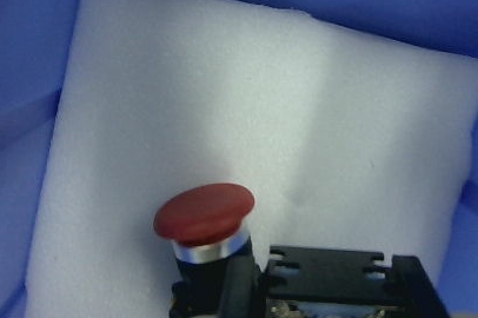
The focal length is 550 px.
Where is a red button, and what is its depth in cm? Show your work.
Pixel: (205, 214)
Edges: (155, 225), (254, 205)
Apparent span = sqrt((254 - 155)**2 + (225 - 205)**2) = 101 px
True span ~ 3.7 cm
Distance = focal length * true span / apparent span = 550 * 3.7 / 101 = 20.1 cm
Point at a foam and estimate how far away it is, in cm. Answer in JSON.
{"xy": [192, 88], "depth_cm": 22.0}
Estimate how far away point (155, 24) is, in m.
0.214
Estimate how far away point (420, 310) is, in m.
0.126
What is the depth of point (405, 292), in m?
0.138
